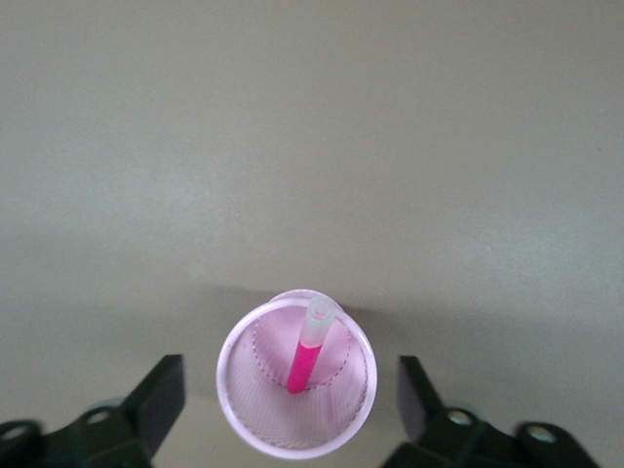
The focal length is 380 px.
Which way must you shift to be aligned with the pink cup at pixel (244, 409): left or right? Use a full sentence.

Horizontally, the pink cup at pixel (244, 409) is offset from the gripper to the left.

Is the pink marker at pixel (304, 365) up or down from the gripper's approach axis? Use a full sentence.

In gripper coordinates, pointing straight at the pink marker at pixel (304, 365) requires the gripper to move down.

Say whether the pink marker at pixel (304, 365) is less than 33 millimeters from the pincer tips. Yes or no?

No.

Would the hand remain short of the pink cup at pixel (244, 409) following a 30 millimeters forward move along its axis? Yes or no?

Yes.

